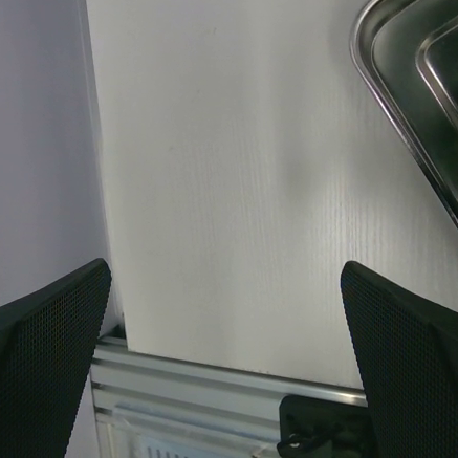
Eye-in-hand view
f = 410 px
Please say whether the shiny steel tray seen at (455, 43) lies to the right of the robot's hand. yes
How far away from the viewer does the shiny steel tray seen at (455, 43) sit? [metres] 0.256 m
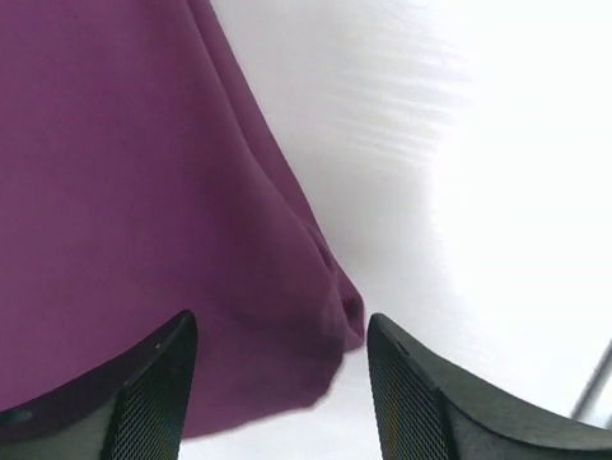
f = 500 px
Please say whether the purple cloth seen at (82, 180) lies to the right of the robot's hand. no
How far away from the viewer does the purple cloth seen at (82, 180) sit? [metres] 0.164 m
